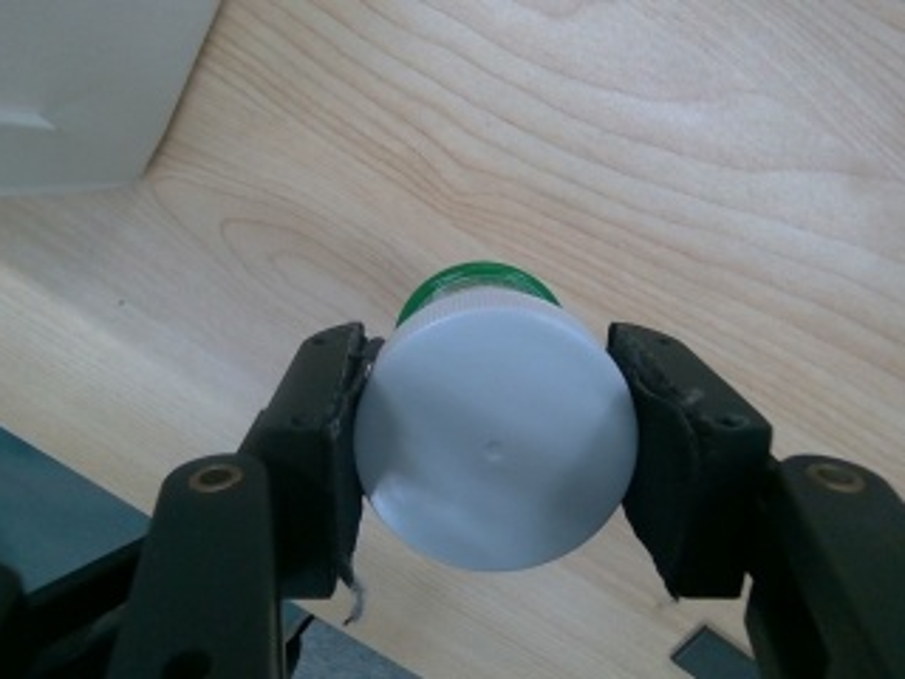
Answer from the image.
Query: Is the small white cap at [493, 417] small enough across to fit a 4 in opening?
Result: Yes
